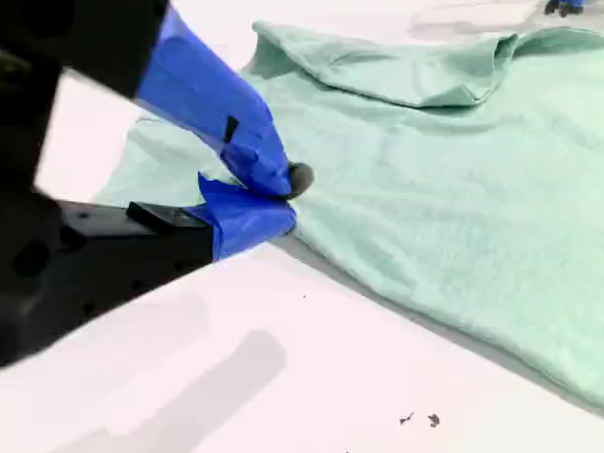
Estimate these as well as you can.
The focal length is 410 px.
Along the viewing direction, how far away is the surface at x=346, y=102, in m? About 0.182 m.
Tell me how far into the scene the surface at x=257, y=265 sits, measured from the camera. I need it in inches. About 5.2 in.
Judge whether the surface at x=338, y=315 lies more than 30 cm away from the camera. No.
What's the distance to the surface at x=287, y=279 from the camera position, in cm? It's about 12.8 cm away.
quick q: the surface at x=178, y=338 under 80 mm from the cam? No.
